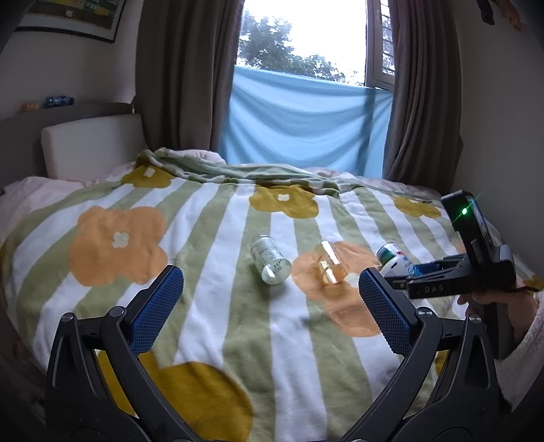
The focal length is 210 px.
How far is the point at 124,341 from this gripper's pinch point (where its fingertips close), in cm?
9.8

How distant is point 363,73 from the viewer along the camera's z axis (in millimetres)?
1094

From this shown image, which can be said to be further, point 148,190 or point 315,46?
point 315,46

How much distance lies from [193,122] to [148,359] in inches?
41.41

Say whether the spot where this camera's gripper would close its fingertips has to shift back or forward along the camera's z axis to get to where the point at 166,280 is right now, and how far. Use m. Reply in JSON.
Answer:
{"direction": "back", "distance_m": 0.039}

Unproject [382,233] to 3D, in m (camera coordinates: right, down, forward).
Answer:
(0.345, 0.071, 0.598)

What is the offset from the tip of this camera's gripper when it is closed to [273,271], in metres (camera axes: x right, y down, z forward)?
(0.001, 0.080, 0.251)

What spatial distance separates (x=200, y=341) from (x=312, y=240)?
1.262ft

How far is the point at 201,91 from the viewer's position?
0.904 metres

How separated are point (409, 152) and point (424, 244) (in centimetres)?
78.7

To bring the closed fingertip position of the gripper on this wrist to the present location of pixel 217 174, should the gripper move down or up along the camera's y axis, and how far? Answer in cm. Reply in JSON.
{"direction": "up", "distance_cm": 18.4}

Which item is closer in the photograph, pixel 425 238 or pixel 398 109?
pixel 425 238

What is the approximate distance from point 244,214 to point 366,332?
456mm

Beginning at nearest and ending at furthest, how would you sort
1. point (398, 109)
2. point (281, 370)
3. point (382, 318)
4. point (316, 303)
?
point (382, 318) → point (281, 370) → point (316, 303) → point (398, 109)

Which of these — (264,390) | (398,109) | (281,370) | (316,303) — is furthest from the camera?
(398,109)

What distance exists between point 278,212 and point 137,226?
16.44 inches

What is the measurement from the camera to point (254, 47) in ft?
3.348

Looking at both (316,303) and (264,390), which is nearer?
(264,390)

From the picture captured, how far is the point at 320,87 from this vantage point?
1118mm

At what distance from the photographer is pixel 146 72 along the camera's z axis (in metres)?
0.843

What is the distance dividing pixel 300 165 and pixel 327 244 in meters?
0.930

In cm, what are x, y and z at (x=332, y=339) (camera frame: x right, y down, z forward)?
(9.5, 20.8, 28.2)

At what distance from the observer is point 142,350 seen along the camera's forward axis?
0.201 feet

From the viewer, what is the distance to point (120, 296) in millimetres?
279

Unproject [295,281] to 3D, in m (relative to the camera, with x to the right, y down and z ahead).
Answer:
(0.045, 0.142, 0.406)

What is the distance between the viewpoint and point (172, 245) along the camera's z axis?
1.474ft

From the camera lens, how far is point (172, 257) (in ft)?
1.368
